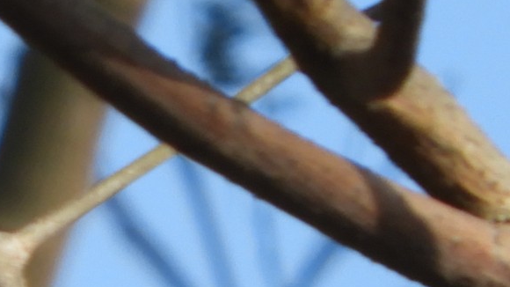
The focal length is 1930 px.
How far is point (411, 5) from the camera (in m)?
0.340
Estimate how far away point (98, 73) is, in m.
0.327
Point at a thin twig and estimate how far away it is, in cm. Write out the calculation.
Pixel: (134, 171)
Edge pixels: (21, 245), (294, 65)
Size in the image = sqrt((294 - 21)**2 + (245 - 65)**2) = 327 px
Real size ~ 7.5 cm
Depth = focal length * real size / size in the image = 1930 * 7.5 / 327 = 44.3 cm
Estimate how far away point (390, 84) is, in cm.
35.4
